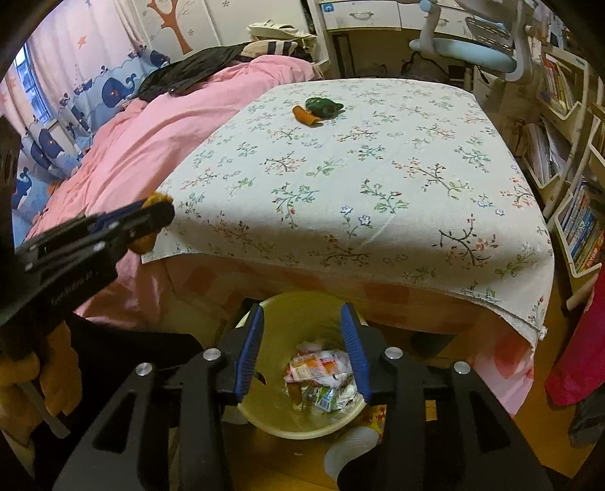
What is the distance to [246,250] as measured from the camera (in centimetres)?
26.3

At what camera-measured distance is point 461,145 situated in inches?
8.45

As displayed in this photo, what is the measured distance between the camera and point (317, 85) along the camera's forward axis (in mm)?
458

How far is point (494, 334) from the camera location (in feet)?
0.637

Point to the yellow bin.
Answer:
(303, 422)

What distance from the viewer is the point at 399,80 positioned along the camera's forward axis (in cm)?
40.9

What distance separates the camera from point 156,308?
320mm

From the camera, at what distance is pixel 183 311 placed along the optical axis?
40.5 centimetres

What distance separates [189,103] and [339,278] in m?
0.563

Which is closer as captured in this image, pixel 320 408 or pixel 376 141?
pixel 376 141

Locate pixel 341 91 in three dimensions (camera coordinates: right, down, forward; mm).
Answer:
(85, -352, 409)

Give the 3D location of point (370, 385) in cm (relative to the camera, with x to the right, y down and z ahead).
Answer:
(2.2, 4.3, 6.5)

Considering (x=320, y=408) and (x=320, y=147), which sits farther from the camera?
(x=320, y=408)

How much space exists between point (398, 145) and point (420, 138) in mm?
40

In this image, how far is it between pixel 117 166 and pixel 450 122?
23.24 inches

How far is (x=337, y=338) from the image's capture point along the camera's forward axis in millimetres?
456

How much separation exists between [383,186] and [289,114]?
0.903 ft

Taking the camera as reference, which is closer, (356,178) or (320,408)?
(356,178)
